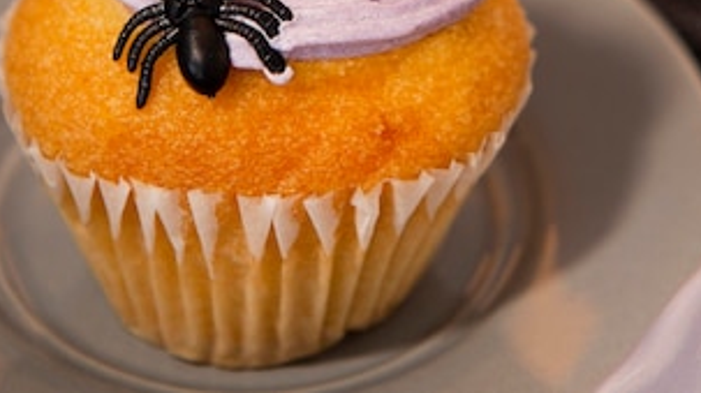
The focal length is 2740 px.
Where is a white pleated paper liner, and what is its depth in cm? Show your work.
Location: (251, 250)
Edge pixels: (79, 246), (426, 260)
Apparent span = sqrt((426 - 79)**2 + (260 - 246)**2) = 347 px
True span ~ 4.7 cm
Distance = focal length * true span / apparent span = 2740 * 4.7 / 347 = 37.1 cm
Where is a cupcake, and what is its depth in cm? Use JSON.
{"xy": [267, 86], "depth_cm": 35.2}
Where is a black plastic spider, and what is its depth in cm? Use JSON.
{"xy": [197, 17], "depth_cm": 34.5}
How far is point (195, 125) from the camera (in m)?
0.35
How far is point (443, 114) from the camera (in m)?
0.36
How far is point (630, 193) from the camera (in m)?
0.39
